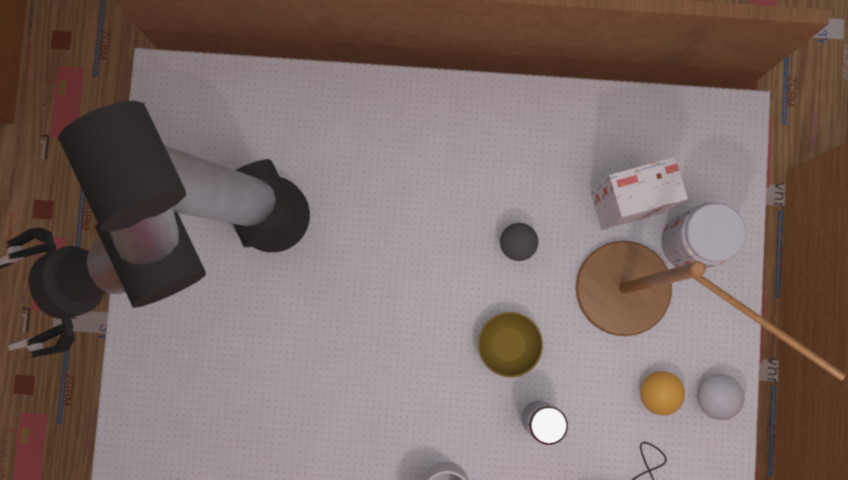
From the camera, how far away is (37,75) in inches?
90.58

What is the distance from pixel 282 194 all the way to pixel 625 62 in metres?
0.603

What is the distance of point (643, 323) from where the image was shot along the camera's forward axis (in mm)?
1530

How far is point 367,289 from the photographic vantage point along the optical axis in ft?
5.089

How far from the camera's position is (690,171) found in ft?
5.137

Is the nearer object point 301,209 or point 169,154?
point 169,154

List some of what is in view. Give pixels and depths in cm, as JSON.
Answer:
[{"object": "bowl", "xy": [510, 344], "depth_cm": 153.8}, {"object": "can", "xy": [544, 422], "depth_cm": 139.9}]

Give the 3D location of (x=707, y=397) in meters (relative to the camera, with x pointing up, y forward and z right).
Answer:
(-0.226, 1.478, 0.407)

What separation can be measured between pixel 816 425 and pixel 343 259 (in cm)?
103.6

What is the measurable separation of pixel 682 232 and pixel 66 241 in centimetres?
141.9

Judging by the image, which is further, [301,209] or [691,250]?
[301,209]

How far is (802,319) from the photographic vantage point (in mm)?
2106

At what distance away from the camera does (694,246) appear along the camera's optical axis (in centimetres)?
140.4

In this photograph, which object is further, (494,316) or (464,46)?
(464,46)

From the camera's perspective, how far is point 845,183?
6.338 ft

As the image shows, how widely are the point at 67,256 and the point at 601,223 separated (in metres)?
0.765

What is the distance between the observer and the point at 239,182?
123.3cm

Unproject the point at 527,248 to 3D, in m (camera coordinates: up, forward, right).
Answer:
(-0.012, 1.503, 0.151)
